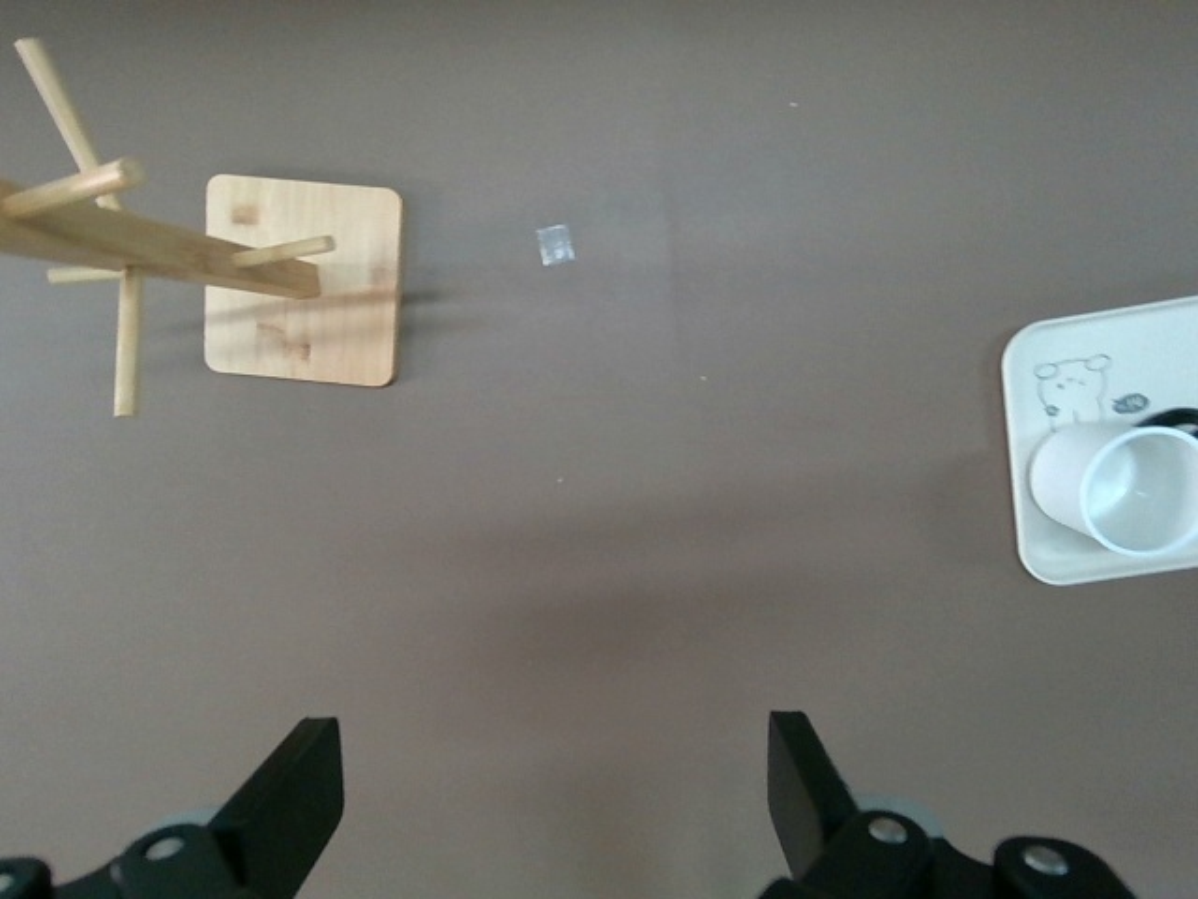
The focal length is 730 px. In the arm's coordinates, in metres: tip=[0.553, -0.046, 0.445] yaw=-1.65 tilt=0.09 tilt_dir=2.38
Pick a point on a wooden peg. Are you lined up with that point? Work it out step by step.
Wooden peg: at (115, 176)
Where the gripper would land: (623, 446)
Error right in the picture ≈ -0.174 m
Error up in the picture ≈ 0.151 m
Picture right, in the arm's axes = (cos(yaw), sin(yaw)) = (cos(-1.65), sin(-1.65)) = (-0.079, -0.997)
Picture up, in the arm's axes = (-sin(yaw), cos(yaw)) = (0.997, -0.079)
Move = error right * picture right + error up * picture up = -0.174 * (-0.079, -0.997) + 0.151 * (0.997, -0.079) = (0.164, 0.162) m
Target = tip + move = (0.553, -0.046) + (0.164, 0.162) = (0.717, 0.116) m
Distance to move = sqrt(0.164^2 + 0.162^2) = 0.231 m
Lined up (within 0.02 m)? 0.231 >= 0.02, so no
